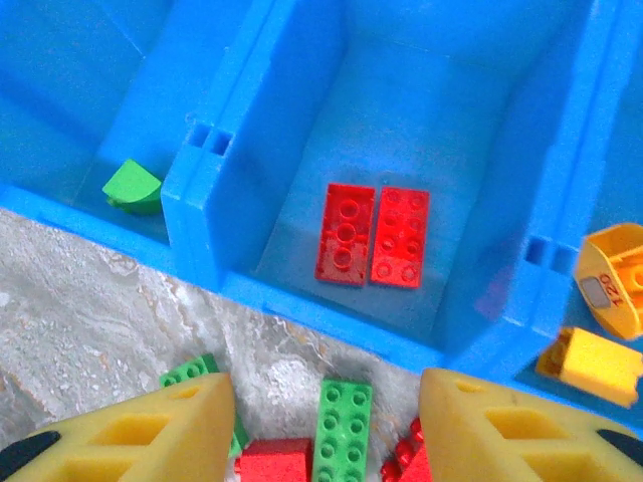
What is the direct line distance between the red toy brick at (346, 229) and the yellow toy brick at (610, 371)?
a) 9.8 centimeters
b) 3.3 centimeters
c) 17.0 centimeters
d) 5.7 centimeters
c
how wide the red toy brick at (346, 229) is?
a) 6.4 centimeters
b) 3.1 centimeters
b
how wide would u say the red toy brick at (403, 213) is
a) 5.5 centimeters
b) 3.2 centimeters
b
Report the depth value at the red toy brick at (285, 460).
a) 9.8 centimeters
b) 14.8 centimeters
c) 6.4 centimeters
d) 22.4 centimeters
d
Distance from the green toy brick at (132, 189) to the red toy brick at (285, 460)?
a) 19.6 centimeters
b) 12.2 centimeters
a
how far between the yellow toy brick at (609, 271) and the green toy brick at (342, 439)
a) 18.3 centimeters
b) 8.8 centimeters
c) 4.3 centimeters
a
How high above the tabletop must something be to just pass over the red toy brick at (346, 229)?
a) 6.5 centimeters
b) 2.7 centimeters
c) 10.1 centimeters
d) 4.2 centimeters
b
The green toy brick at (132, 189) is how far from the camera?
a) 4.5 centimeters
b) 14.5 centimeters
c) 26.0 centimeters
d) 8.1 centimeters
c
